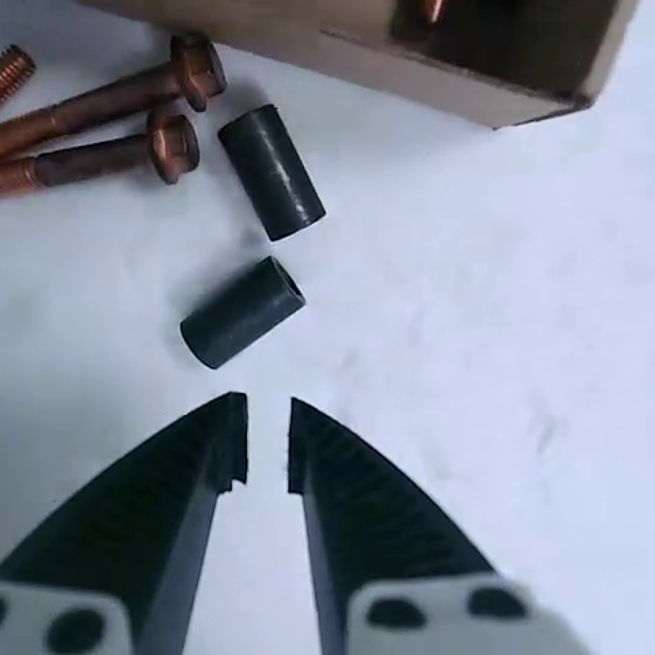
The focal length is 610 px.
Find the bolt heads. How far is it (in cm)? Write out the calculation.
Location: (171, 148)
Edge pixels: (170, 117), (178, 176)
Span in pixels = √((178 - 170)² + (176 - 117)²) = 60 px
Actual span ≈ 1.6 cm
Depth = focal length × actual span / span in pixels = 610 × 1.6 / 60 = 16.3 cm
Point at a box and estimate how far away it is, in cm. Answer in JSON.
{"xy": [309, 30], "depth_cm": 13.1}
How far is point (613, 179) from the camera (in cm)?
17.8
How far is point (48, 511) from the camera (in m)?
0.210
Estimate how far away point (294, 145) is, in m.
0.181
